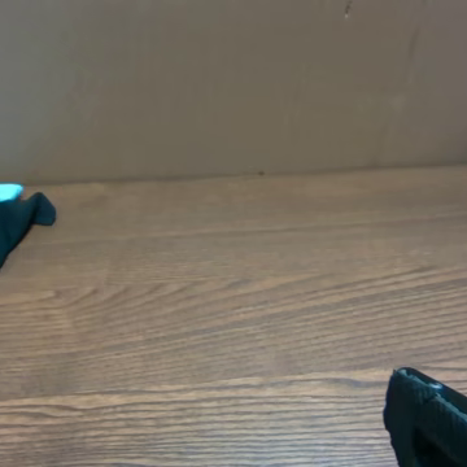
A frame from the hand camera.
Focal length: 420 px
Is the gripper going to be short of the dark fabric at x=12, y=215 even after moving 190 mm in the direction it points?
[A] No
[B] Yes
[B] Yes
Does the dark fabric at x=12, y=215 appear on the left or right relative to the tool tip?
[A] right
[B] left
[B] left
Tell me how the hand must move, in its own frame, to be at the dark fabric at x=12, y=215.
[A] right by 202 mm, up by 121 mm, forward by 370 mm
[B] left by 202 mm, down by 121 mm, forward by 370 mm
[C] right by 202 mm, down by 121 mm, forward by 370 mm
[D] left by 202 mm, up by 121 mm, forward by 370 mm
[B] left by 202 mm, down by 121 mm, forward by 370 mm
